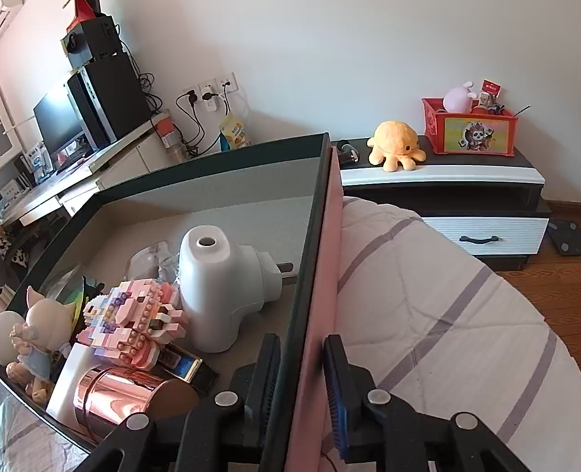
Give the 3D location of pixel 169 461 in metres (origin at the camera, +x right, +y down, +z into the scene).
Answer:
(-0.034, 0.060, 0.056)

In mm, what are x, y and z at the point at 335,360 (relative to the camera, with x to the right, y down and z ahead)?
(15, 41, 90)

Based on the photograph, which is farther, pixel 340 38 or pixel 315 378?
pixel 340 38

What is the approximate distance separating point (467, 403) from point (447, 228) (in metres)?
0.920

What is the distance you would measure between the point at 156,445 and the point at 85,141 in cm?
174.5

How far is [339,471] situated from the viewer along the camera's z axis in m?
0.090

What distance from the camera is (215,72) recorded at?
106.8cm

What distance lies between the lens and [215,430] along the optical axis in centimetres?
5.9

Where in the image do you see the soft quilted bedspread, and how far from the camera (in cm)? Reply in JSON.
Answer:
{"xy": [447, 326], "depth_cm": 12.7}

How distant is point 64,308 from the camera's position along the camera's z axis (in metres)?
0.165

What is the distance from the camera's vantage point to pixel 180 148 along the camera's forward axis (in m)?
1.234

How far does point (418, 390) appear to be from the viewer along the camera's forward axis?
0.353ft

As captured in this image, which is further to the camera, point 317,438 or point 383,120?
point 383,120

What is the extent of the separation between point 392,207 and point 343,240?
0.060 m

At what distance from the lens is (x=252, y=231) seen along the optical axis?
9.16 inches

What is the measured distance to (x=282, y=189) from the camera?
0.253 metres

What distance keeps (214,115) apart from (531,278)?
148.8 centimetres

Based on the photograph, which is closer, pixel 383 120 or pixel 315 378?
pixel 315 378
